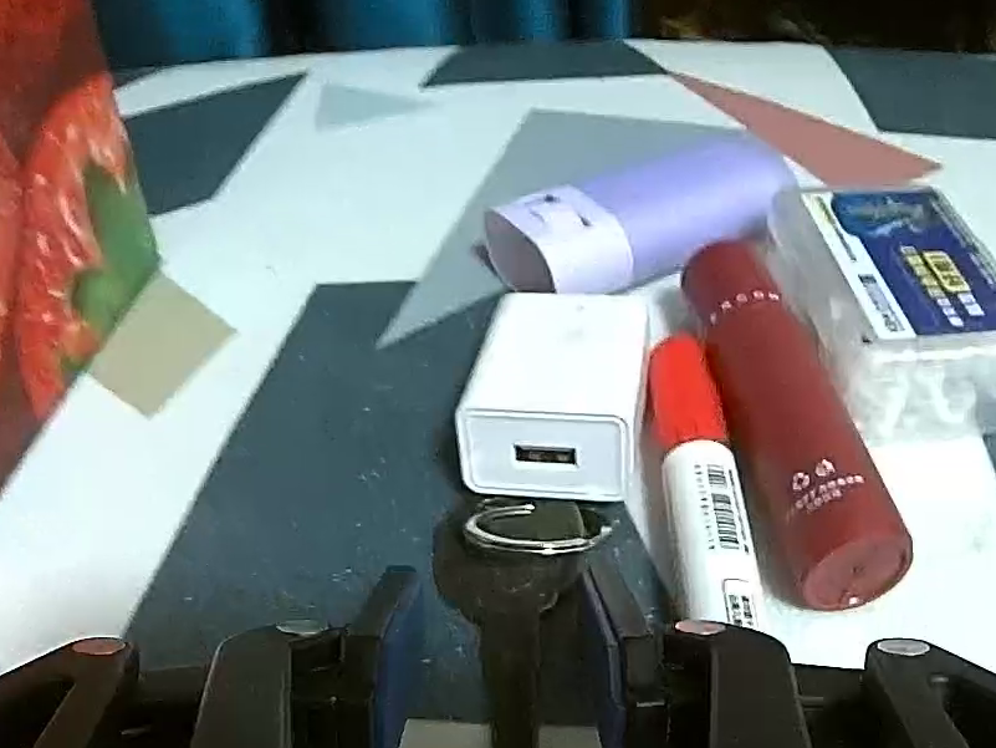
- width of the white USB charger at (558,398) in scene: 4 cm.
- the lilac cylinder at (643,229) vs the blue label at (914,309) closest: The blue label.
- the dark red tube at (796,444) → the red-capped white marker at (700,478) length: 2 cm.
